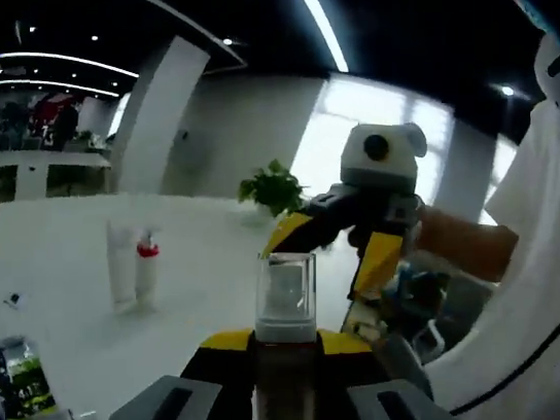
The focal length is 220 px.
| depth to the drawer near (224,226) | Not in frame |
| white tube pixel | (120,264) |
| pixel of the potted plant | (272,184) |
